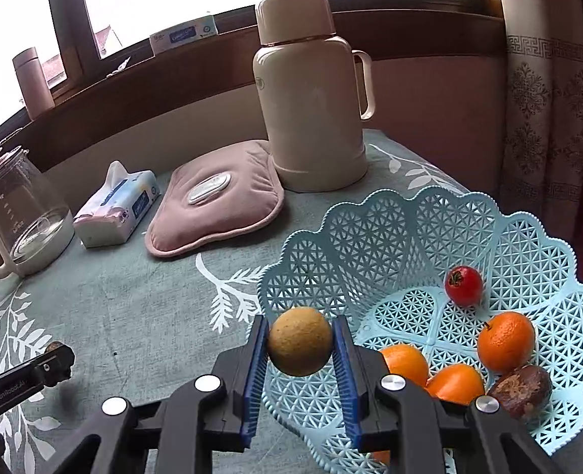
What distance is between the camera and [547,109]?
525 millimetres

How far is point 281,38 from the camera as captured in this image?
292mm

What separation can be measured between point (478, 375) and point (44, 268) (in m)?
0.57

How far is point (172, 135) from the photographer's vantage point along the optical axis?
554 millimetres

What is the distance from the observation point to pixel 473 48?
0.57 meters

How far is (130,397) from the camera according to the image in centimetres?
19.5

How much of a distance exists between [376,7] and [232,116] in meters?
0.46

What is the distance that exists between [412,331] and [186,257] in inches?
9.14

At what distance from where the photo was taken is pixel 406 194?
32.3cm

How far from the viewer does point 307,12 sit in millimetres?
274

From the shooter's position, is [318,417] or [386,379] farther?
[318,417]

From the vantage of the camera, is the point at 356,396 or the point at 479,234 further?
the point at 479,234

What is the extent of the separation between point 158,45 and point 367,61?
0.38 metres

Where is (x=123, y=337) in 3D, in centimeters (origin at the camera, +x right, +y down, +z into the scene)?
(-15.5, 9.1, 24.5)

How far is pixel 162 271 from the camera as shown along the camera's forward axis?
307 millimetres

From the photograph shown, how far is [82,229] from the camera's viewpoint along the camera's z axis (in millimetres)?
372

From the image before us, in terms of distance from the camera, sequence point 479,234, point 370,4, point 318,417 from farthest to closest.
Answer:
1. point 370,4
2. point 479,234
3. point 318,417

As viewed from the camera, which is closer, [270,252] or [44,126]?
[270,252]

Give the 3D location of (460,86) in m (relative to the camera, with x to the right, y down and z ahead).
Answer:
(0.418, -0.381, 0.625)

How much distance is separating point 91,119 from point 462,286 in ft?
2.14

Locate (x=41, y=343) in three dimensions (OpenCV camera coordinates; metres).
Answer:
(-0.286, 0.117, 0.251)

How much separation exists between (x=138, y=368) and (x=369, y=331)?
18.6cm

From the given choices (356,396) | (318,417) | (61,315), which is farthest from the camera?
(61,315)
